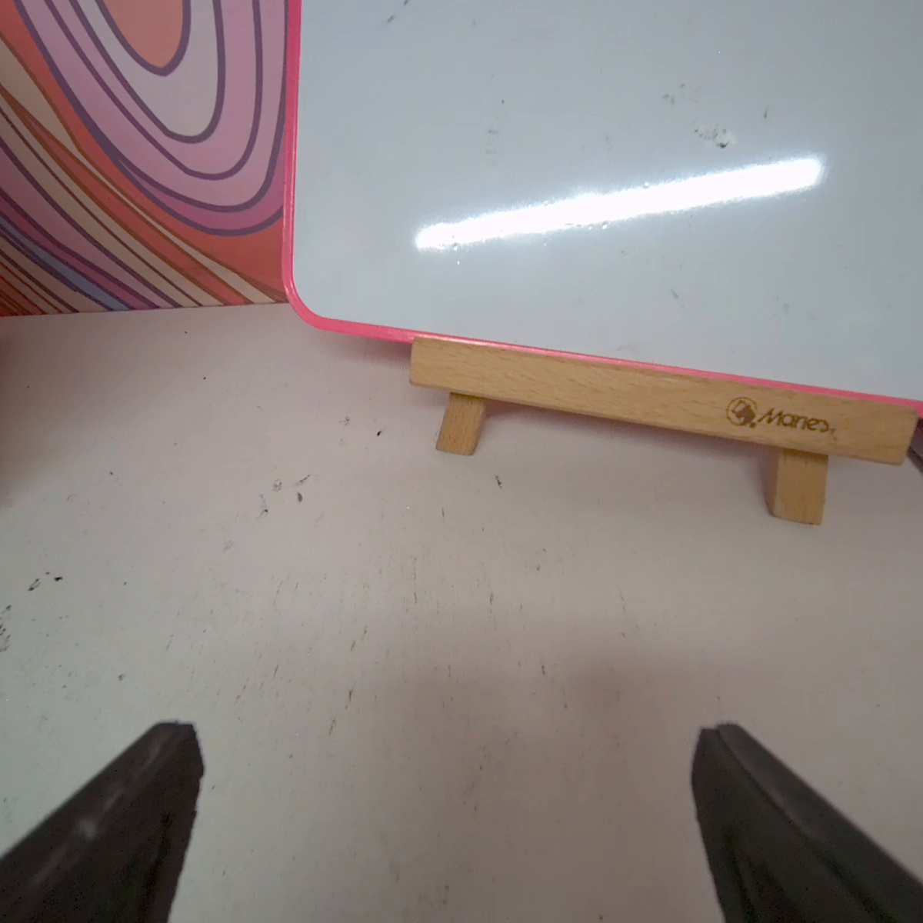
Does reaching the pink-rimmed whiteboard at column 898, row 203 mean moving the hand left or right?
It's right for the pink-rimmed whiteboard at column 898, row 203.
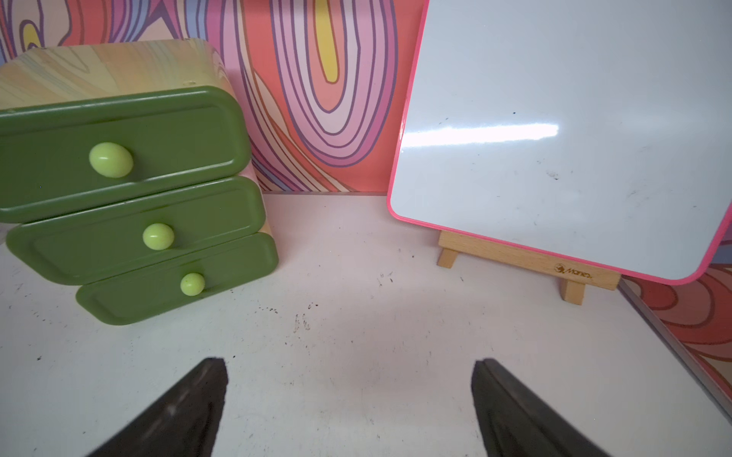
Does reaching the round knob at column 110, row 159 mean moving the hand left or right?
It's left for the round knob at column 110, row 159.
